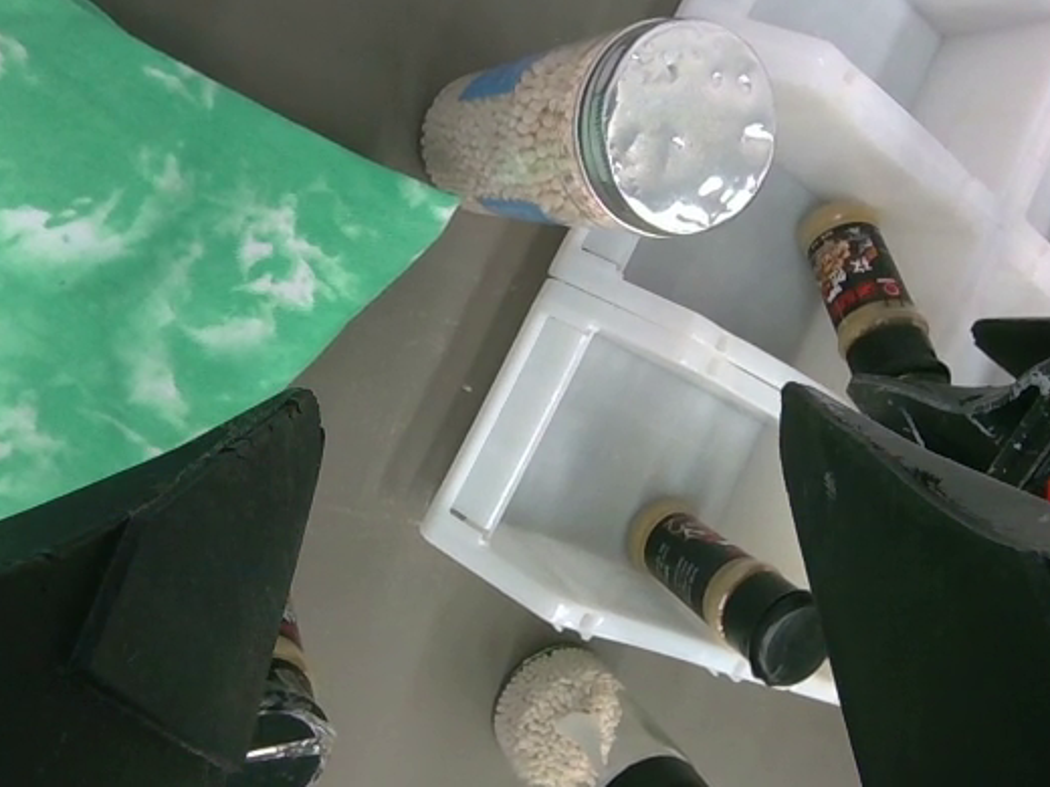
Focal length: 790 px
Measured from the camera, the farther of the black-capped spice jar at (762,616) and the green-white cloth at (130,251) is the black-capped spice jar.
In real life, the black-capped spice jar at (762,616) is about 10.8 cm long.
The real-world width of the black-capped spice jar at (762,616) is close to 3.5 cm.
